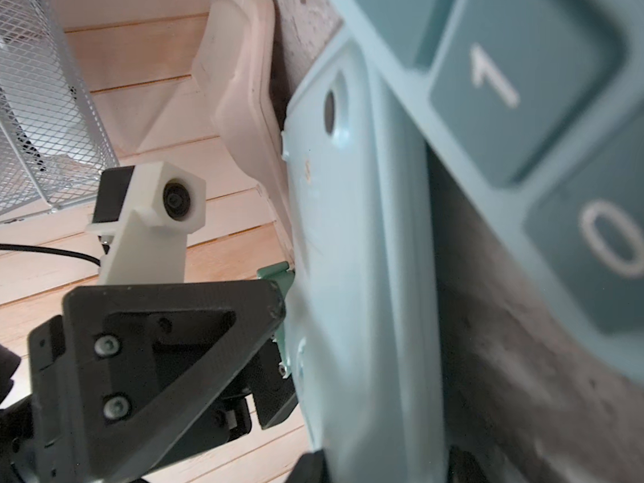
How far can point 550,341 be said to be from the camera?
0.061 m

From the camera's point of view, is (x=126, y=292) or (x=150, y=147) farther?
(x=150, y=147)

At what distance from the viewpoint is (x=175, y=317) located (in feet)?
0.562

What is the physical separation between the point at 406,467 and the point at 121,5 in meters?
0.499

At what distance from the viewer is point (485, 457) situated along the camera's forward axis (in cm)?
10.1

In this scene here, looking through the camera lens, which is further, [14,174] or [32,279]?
[32,279]

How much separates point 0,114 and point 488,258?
0.431m

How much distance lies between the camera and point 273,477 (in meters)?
0.684

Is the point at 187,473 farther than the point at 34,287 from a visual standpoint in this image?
Yes

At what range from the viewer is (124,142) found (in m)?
0.484

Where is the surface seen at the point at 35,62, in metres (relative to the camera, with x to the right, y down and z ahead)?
(-0.225, -0.134, 0.360)

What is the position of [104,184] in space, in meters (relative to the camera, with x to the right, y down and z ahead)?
(-0.107, -0.027, 0.219)

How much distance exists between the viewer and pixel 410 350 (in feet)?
0.254

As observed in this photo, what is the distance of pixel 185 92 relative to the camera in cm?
48.4

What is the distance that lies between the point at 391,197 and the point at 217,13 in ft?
0.593

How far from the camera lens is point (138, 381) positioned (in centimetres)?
15.3

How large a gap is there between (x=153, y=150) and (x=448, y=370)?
470mm

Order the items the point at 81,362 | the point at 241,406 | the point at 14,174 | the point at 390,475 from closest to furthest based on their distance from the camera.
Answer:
the point at 390,475, the point at 81,362, the point at 241,406, the point at 14,174

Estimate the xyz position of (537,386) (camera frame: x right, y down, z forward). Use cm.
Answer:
(4.2, 2.7, 6.8)

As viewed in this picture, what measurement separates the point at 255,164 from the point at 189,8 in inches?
13.06

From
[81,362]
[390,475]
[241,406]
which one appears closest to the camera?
[390,475]

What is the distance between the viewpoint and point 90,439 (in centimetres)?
14.1

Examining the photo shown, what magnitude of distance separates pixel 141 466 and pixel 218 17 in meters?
0.189
